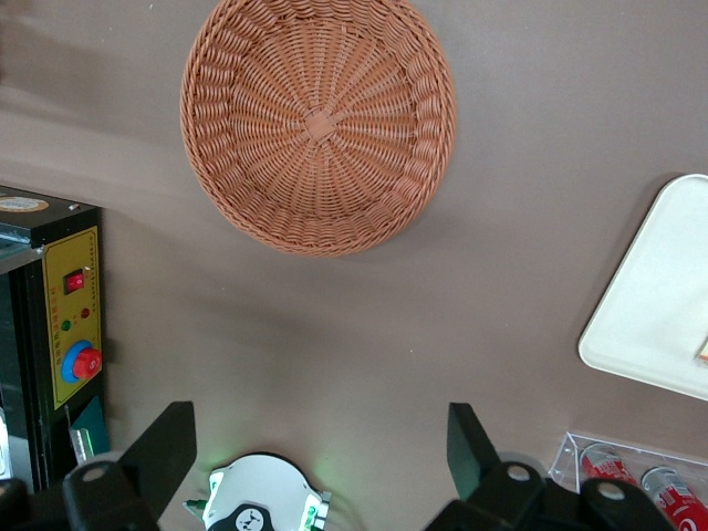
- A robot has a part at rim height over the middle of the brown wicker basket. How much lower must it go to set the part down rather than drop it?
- Approx. 4.4 centimeters
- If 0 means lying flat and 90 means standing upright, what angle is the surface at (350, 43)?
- Approx. 1°
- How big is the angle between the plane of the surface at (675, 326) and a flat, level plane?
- Approx. 0°
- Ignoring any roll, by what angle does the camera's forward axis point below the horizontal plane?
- Approx. 69°
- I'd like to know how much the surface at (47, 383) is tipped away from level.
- Approx. 80°
